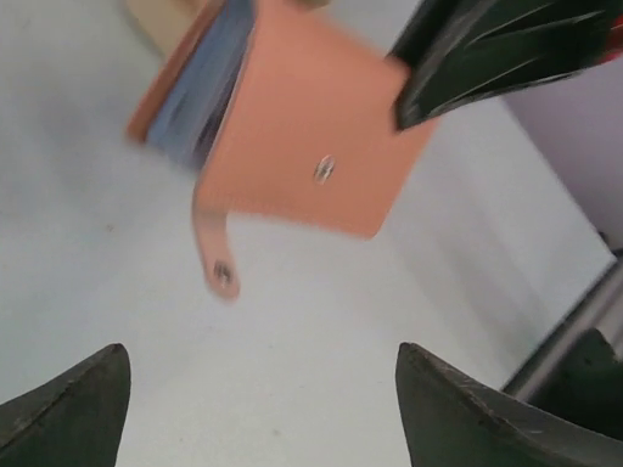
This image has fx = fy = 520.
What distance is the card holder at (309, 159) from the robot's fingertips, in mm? 82 mm
